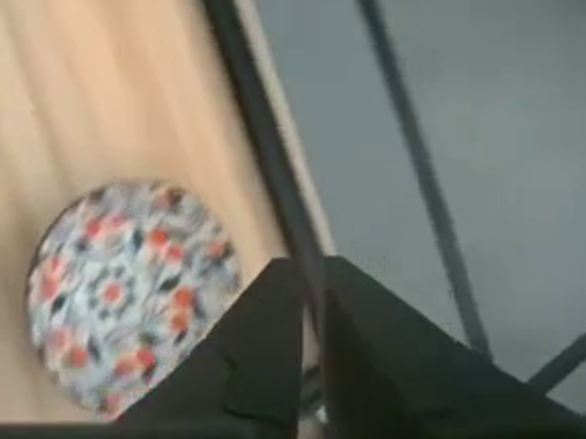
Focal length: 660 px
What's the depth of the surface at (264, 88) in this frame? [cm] Roughly 45.6 cm.
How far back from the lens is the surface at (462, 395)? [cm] Roughly 6.6 cm.
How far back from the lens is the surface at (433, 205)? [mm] Roughly 1770 mm.
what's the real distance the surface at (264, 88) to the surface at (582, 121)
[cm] Roughly 202.9 cm.
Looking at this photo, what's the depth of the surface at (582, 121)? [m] Roughly 2.221 m.
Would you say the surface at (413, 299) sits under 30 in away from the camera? No.
